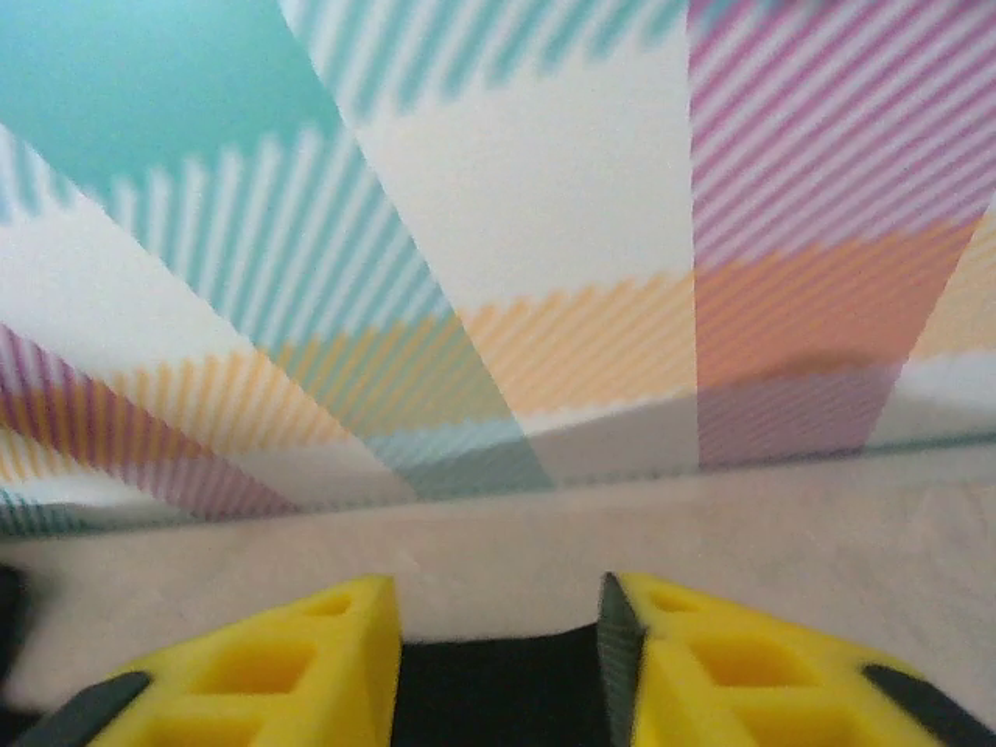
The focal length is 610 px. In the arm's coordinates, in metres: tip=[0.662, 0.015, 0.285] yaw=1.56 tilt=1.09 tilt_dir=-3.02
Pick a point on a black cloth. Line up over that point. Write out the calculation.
Black cloth: at (498, 691)
Where the gripper would land: (626, 739)
Error right in the image ≈ -0.059 m
Error up in the image ≈ 0.020 m
Image right, in the arm's axes = (cos(yaw), sin(yaw)) = (cos(1.56), sin(1.56)) = (0.011, 1.000)
Image up, in the arm's axes = (-sin(yaw), cos(yaw)) = (-1.000, 0.011)
Move = error right × image right + error up × image up = -0.059 × (0.011, 1.000) + 0.020 × (-1.000, 0.011) = (-0.021, -0.059) m
Target = tip + move = (0.662, 0.015) + (-0.021, -0.059) = (0.641, -0.044) m
Length of the move = √((-0.021)² + (-0.059)²) = 0.063 m
Lined up before moving (within 0.02 m)? 0.063 ≥ 0.02, so no
